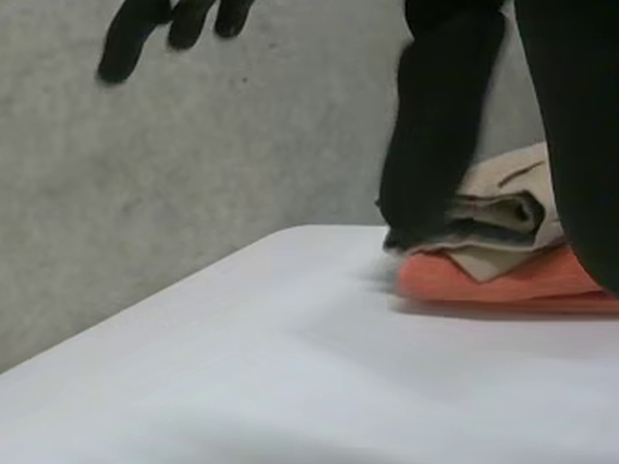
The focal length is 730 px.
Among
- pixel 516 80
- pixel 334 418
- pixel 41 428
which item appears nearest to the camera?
pixel 334 418

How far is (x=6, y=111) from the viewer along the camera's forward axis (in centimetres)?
71.1

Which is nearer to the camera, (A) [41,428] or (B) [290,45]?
(A) [41,428]

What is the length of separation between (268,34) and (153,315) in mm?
432

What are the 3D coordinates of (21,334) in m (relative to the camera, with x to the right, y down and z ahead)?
(-0.298, 0.106, 0.730)

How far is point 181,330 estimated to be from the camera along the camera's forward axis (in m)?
0.709

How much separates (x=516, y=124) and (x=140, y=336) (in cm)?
103.8

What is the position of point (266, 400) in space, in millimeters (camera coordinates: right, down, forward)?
(-32, 121, 528)

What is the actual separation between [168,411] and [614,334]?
1.041 feet

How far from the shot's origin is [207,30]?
0.897 m

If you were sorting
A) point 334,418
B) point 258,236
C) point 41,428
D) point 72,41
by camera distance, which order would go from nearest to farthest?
point 334,418
point 41,428
point 72,41
point 258,236

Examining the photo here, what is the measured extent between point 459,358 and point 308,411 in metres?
0.113

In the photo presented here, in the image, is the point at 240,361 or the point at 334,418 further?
the point at 240,361

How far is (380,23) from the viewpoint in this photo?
1.165 m

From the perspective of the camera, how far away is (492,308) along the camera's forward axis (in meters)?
0.589

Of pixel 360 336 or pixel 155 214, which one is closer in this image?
pixel 360 336

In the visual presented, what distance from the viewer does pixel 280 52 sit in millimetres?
1000

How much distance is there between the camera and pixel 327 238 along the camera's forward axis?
2.939 feet

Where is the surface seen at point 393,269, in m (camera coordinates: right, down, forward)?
(0.081, 0.036, 0.725)

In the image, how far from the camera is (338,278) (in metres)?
0.740

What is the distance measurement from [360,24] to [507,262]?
2.191ft

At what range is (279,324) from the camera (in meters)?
0.658

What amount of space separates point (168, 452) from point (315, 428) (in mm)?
101
